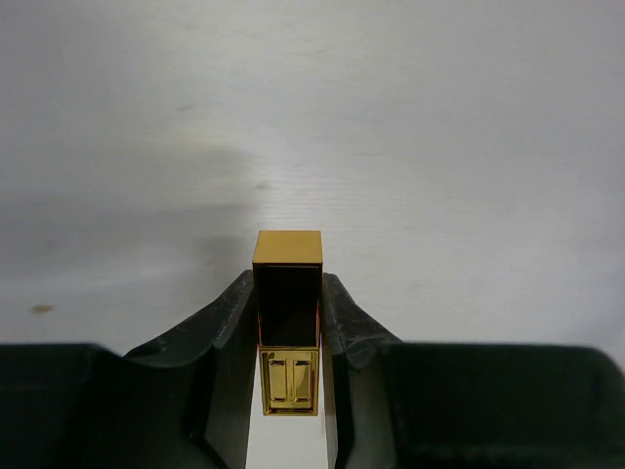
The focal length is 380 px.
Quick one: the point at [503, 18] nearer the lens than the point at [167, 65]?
no
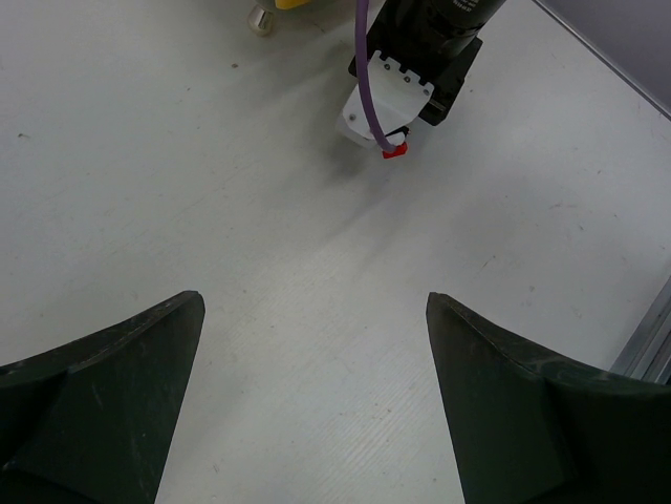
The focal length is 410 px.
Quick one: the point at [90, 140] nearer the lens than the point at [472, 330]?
no
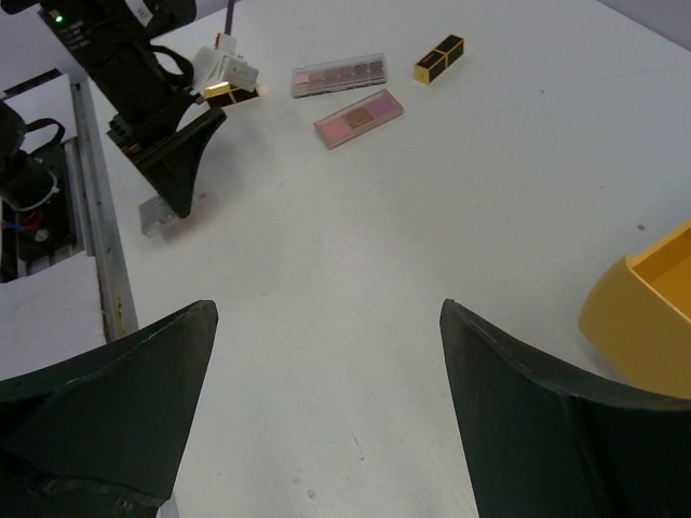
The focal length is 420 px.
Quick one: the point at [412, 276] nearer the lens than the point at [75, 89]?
yes
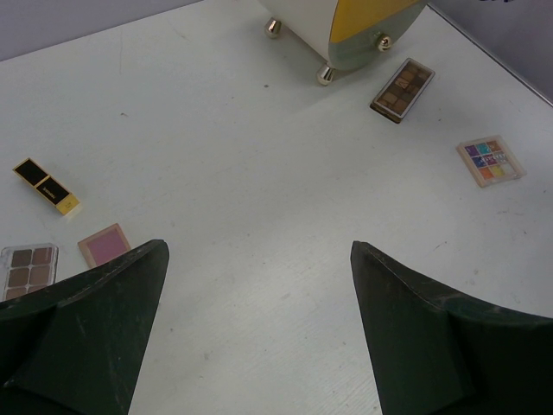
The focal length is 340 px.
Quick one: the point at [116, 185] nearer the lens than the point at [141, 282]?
no
